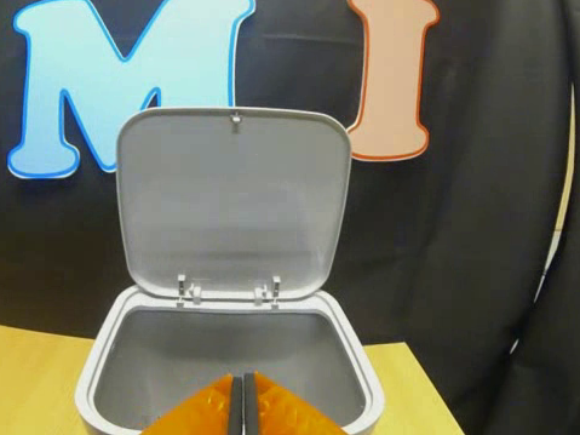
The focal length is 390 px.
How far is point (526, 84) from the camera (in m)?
0.46
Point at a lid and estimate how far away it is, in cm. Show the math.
Location: (230, 173)
Edge pixels: (119, 203), (344, 203)
Span in pixels = 344 - 119 = 225 px
Real span ≈ 19.7 cm
Depth = focal length * real span / span in pixels = 390 * 19.7 / 225 = 34.1 cm
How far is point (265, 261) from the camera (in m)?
0.36
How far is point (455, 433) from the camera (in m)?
0.40
